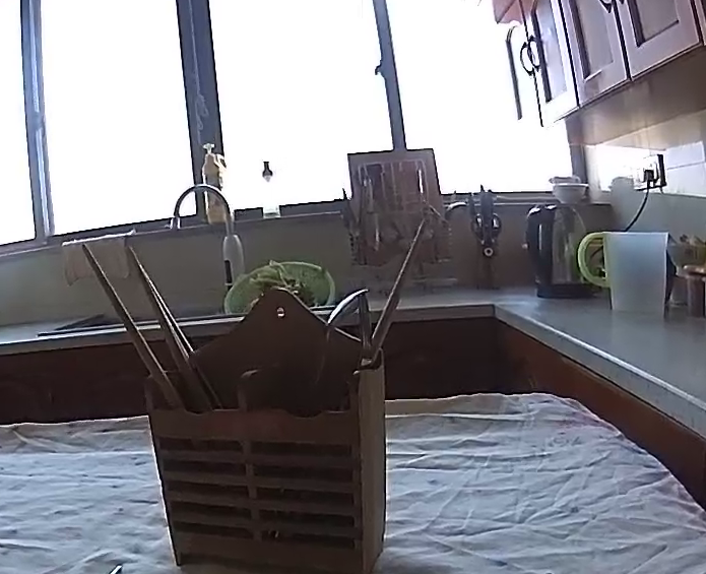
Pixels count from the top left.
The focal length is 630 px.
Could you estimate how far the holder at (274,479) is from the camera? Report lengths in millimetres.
I'd say 380 millimetres.
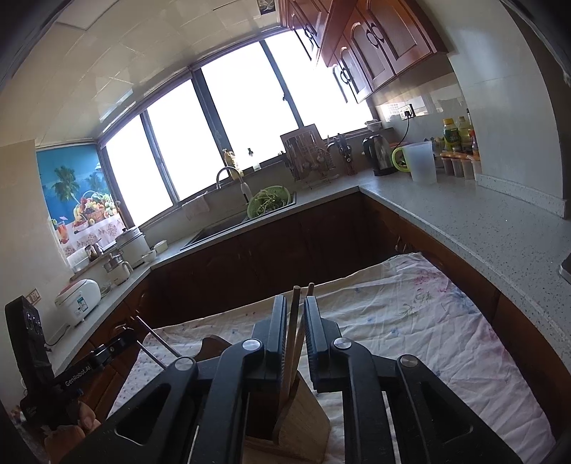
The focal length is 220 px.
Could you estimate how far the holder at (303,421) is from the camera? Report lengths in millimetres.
I'd say 150 millimetres.
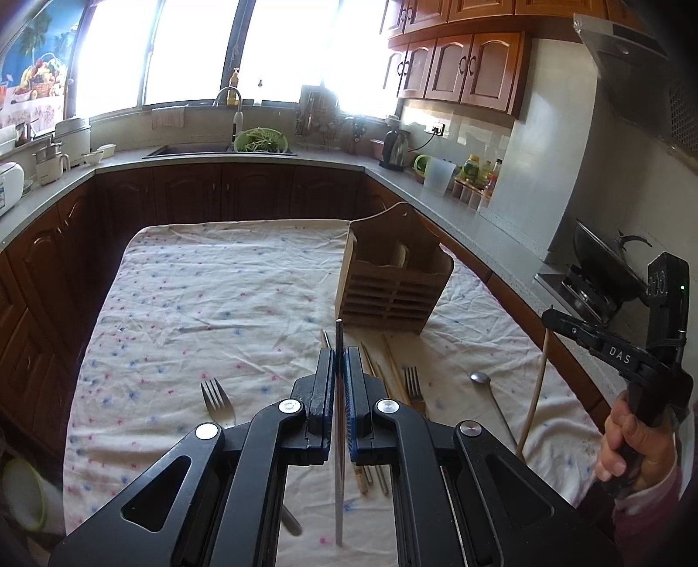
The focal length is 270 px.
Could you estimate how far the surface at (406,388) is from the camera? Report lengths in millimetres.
I'd say 330 millimetres.
